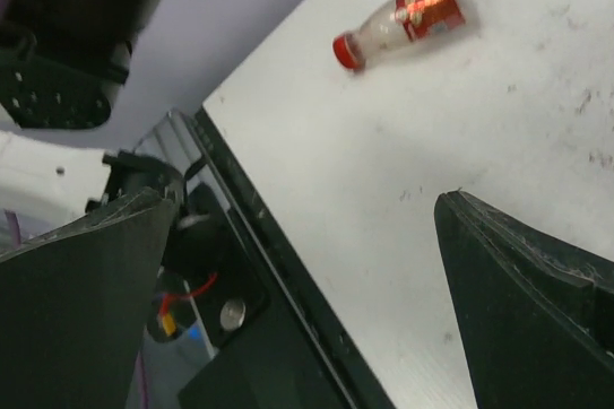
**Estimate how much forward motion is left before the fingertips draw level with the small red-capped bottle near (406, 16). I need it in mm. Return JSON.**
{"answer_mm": 317}

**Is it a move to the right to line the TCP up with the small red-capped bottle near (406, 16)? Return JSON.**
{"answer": true}

